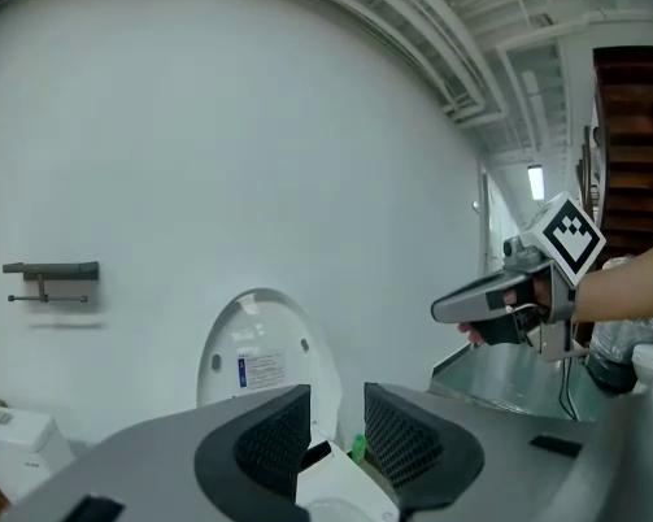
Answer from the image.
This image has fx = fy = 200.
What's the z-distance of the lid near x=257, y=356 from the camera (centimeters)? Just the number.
49.9
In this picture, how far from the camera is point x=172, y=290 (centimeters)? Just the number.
47.4
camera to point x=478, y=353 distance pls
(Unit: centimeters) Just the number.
153.7
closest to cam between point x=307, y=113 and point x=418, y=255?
point x=307, y=113
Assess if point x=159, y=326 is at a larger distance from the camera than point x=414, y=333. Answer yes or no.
no
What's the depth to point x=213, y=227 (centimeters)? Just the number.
54.4
